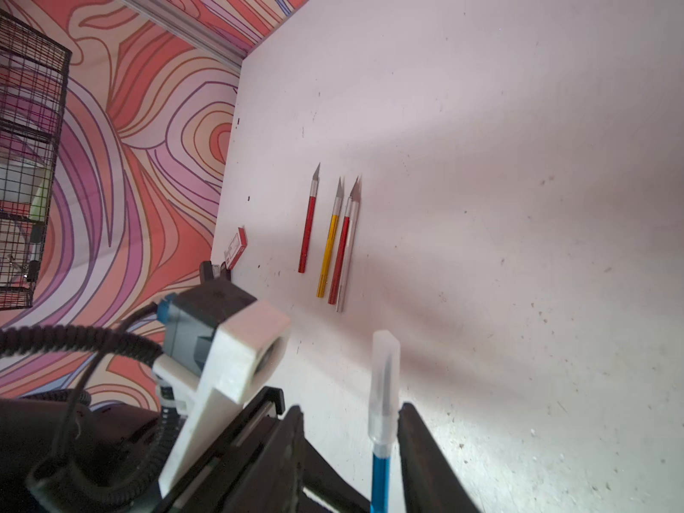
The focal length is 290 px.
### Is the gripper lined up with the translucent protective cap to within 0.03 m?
Yes.

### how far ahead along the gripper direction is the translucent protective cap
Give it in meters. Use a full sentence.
In the gripper's forward direction, the gap from the tips to the translucent protective cap measures 0.021 m.

